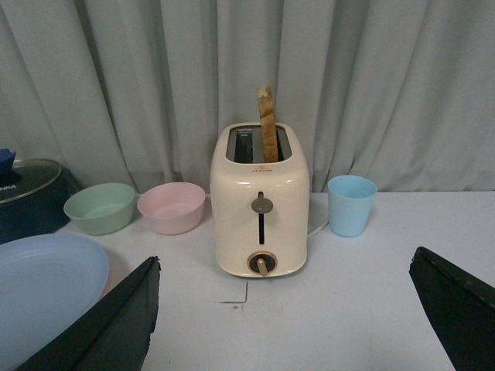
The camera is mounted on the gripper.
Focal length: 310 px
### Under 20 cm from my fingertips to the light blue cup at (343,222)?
no

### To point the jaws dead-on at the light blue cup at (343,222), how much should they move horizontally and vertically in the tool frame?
14.3 cm to the right, 22.4 cm down

